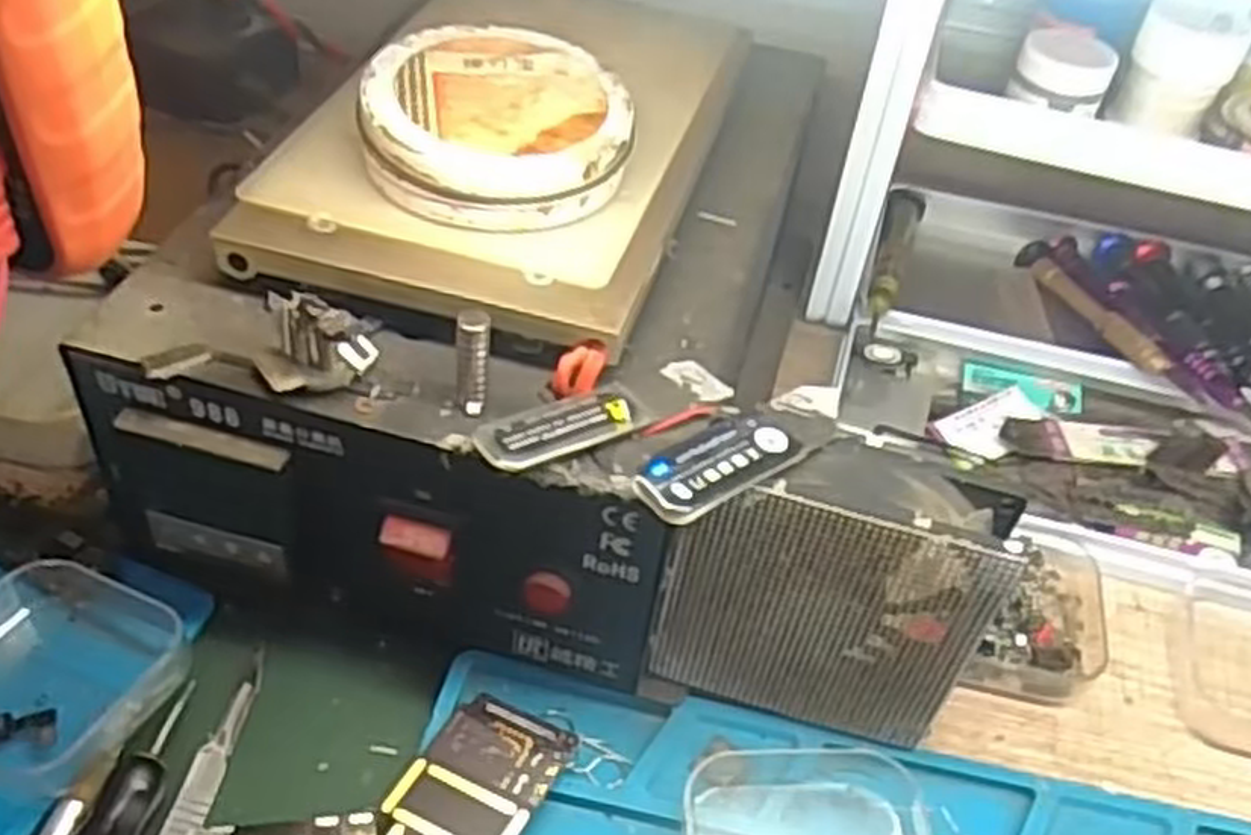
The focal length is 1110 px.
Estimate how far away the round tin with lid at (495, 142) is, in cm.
30.9
